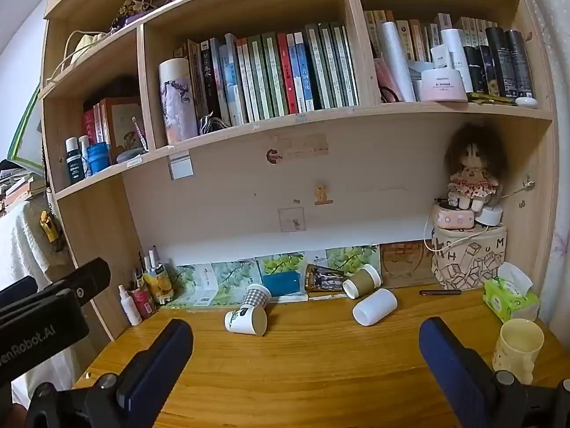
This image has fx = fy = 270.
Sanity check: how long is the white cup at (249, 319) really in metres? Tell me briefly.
The maximum extent of the white cup at (249, 319) is roughly 0.103 metres.
